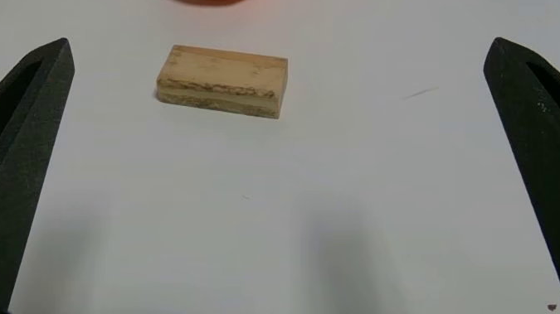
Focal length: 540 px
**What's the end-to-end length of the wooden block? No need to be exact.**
Approximately 6 cm.

